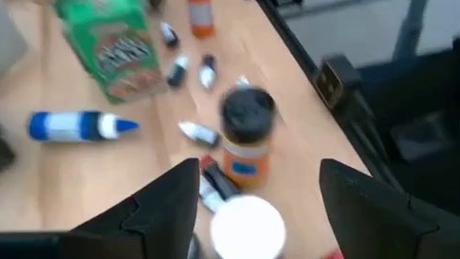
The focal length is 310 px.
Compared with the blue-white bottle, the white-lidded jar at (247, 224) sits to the right in the photo.
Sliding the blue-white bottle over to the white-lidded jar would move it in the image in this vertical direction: down.
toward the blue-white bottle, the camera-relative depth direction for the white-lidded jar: farther
